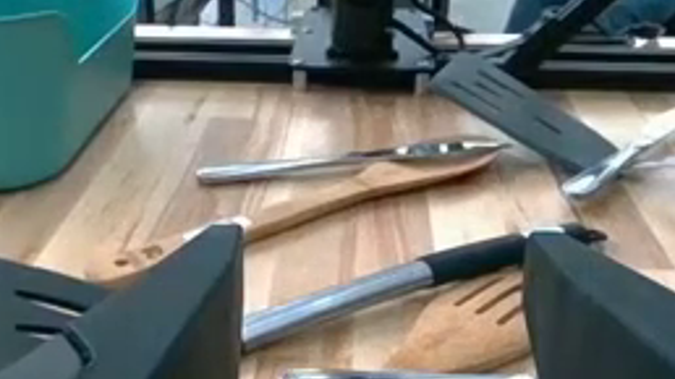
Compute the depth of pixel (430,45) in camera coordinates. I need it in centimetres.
79.2cm, roughly.
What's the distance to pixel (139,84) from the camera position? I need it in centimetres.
The depth is 77.3cm.
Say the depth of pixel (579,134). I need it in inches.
Its depth is about 25.4in.
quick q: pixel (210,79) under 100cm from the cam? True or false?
true
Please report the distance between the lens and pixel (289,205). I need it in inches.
Roughly 20.8in from the viewpoint.
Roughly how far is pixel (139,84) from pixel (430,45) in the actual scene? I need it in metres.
My estimate is 0.272m.
